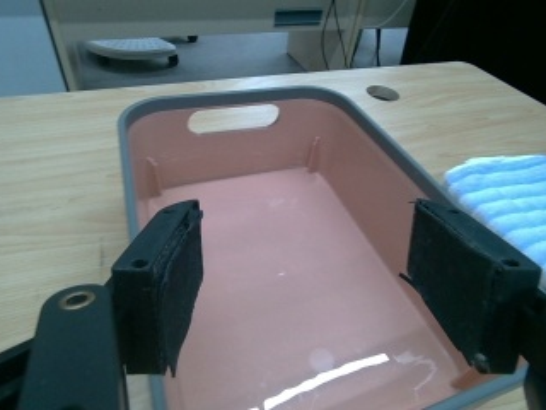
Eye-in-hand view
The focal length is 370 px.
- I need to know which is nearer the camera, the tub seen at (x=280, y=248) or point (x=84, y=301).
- point (x=84, y=301)
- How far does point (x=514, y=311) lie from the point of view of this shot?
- 7.0cm
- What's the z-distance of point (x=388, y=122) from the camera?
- 48.7cm
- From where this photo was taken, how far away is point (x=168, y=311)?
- 7.4cm
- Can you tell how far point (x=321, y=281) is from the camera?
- 28.5cm
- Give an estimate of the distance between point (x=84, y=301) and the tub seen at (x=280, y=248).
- 24.5cm
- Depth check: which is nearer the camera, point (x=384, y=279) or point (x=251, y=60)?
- point (x=384, y=279)
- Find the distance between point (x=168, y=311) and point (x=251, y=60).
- 206.8cm
